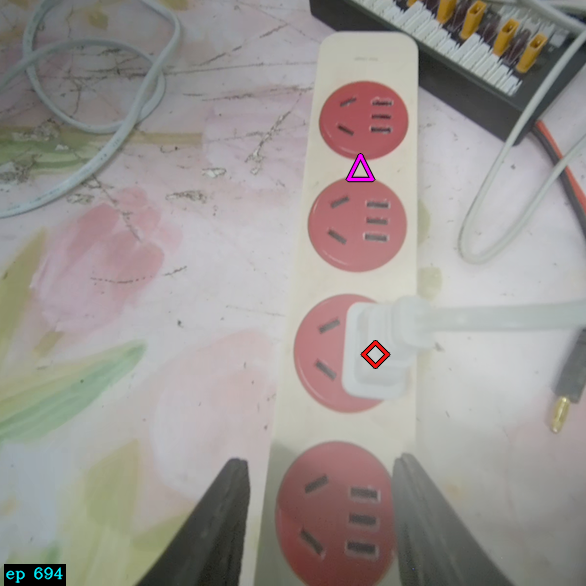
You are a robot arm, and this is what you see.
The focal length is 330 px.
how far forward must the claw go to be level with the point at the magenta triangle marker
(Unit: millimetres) ~75mm
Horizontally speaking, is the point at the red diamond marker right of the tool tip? Yes
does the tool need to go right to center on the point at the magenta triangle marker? Yes
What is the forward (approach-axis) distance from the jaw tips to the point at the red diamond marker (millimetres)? ~6mm
